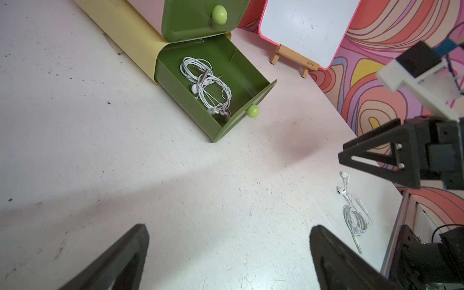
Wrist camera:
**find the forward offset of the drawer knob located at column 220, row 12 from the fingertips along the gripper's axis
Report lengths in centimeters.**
22.6

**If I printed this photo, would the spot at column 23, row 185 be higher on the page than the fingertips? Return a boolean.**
true

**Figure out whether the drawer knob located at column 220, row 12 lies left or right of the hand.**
left

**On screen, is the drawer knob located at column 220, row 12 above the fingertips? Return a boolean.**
true

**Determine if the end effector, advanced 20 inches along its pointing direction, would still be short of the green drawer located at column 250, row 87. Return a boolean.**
false

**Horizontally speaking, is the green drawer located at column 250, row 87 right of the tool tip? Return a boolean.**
true

